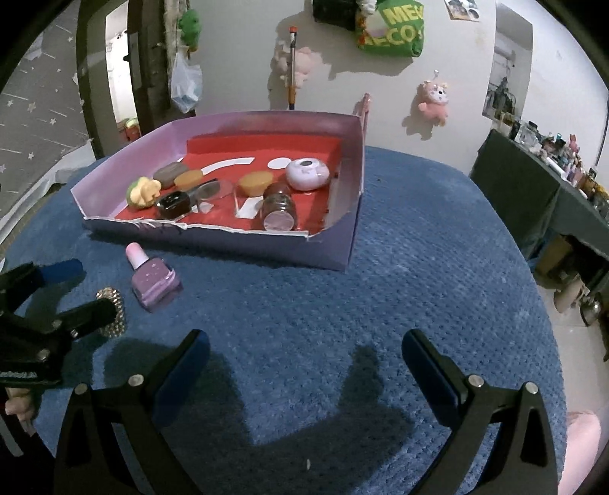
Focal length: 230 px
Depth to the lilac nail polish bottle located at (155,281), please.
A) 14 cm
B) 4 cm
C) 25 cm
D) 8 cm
A
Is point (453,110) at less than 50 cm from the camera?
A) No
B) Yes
A
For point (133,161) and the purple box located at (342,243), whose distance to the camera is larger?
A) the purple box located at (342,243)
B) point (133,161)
B
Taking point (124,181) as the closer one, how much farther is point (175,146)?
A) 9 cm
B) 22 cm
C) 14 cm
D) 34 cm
A
